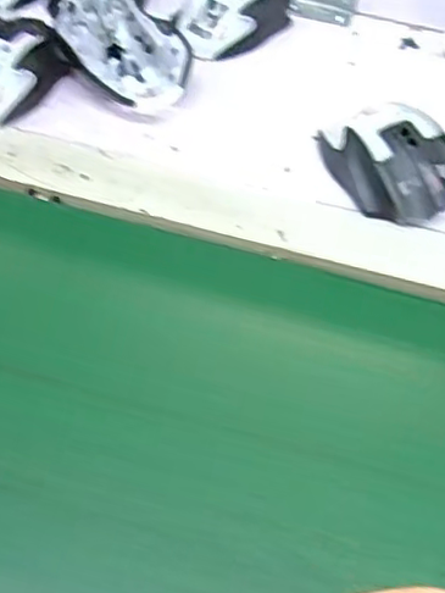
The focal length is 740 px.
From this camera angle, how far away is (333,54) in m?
0.599

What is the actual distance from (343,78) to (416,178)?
0.151 metres

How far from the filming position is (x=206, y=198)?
48.3 centimetres

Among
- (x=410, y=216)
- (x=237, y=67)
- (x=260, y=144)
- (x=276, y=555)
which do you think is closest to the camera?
(x=276, y=555)

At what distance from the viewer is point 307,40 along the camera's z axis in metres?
0.605

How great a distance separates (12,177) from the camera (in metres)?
0.476

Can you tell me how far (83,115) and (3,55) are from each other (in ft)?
0.213

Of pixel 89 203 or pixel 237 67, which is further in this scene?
pixel 237 67

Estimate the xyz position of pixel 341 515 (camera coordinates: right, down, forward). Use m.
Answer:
(0.058, 0.106, 0.352)

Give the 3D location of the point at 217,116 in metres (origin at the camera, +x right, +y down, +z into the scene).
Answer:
(-0.003, -0.131, 0.539)

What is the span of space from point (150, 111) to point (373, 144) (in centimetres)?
16.0

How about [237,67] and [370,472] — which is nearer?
[370,472]

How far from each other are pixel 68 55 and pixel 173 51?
0.244ft

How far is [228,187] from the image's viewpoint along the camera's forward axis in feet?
1.612

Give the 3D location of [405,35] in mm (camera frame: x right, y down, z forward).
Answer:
(155, -220, 623)

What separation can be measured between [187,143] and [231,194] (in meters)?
0.058

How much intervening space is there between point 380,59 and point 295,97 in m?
0.094

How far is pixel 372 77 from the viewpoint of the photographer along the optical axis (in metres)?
0.581

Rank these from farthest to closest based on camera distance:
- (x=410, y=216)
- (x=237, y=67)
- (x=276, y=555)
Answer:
(x=237, y=67) → (x=410, y=216) → (x=276, y=555)

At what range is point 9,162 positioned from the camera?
48.3cm

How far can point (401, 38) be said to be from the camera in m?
0.621

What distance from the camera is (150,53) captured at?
0.547m

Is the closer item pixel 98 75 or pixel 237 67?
pixel 98 75
